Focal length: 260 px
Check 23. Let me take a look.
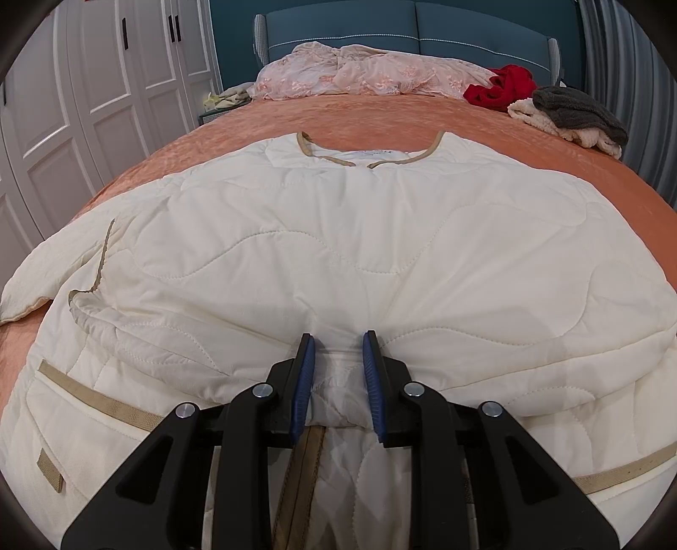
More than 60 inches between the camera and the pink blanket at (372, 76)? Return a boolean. False
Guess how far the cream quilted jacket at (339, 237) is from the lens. 5.5 inches
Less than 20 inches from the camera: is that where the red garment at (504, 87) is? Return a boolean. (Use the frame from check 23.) False
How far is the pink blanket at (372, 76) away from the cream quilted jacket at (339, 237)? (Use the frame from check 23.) 41.6 inches
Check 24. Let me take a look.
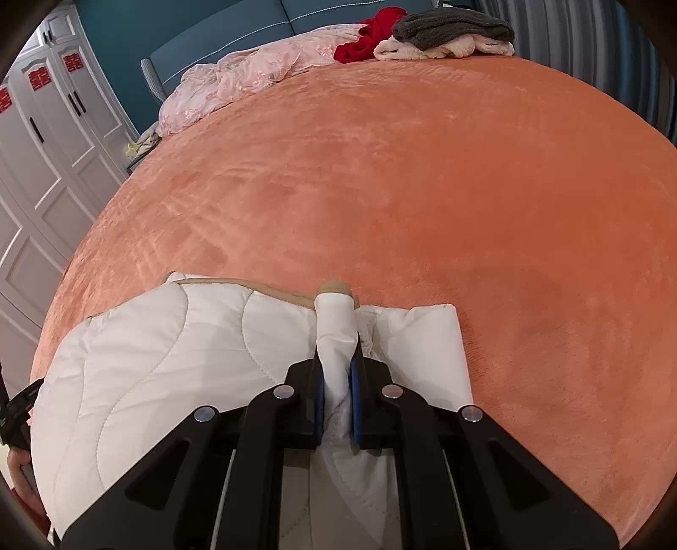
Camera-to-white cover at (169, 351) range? 5.4 inches
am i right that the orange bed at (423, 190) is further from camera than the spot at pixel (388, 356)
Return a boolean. True
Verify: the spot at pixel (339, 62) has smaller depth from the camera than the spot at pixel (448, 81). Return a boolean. False
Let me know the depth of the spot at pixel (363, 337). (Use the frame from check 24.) 5.0 inches
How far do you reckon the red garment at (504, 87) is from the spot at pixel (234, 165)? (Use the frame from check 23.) 45.0 inches
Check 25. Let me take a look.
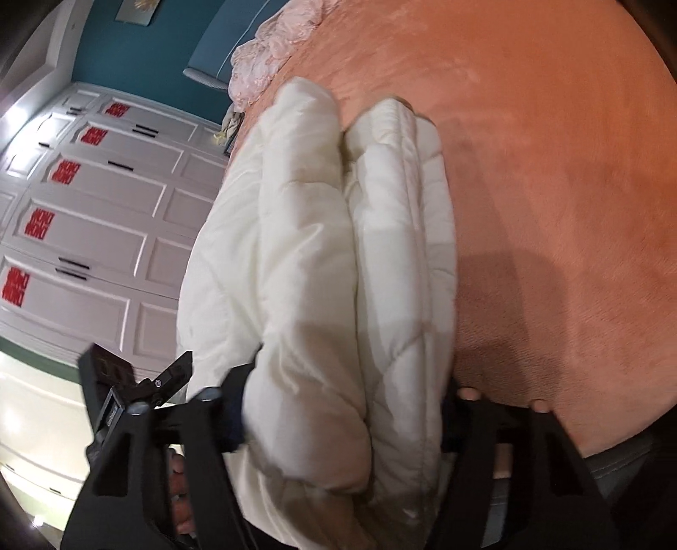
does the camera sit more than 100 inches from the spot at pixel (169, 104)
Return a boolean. False
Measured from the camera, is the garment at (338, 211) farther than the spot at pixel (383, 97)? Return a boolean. False
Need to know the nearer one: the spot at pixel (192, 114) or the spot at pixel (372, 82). The spot at pixel (372, 82)
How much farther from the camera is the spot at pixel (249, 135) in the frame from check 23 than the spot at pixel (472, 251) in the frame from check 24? 12.2 inches
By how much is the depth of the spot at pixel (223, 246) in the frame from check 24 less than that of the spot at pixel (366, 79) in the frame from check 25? 1.4 inches
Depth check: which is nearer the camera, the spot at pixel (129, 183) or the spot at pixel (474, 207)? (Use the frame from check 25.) The spot at pixel (474, 207)
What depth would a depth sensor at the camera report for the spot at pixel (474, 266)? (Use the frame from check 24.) 5.5 inches
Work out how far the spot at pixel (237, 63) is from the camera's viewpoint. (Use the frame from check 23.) 49.7 inches
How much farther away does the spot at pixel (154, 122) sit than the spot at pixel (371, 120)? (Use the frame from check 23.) 20.3 inches
